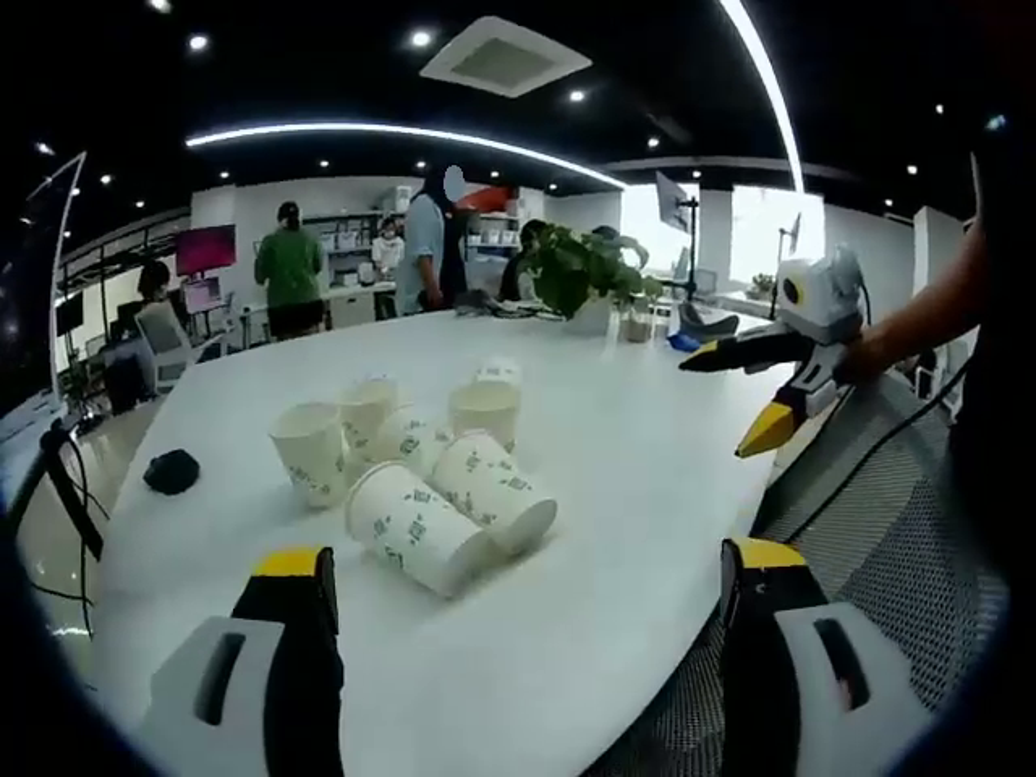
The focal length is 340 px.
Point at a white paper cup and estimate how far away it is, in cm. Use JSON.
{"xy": [476, 476], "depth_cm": 23.7}
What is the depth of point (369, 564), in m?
0.215
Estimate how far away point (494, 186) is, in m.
5.724
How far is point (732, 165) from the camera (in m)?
3.521
